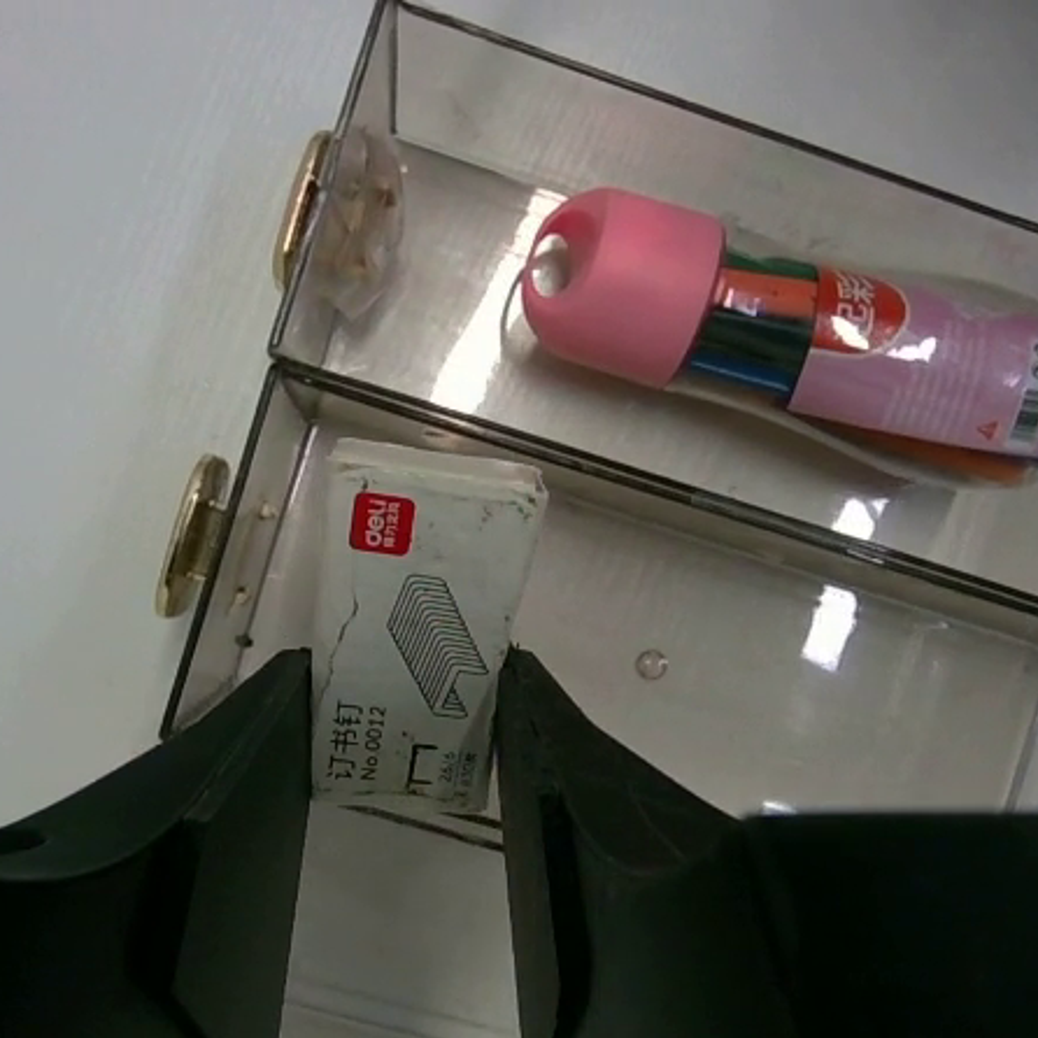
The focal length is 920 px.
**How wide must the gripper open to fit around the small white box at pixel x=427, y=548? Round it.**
1 inch.

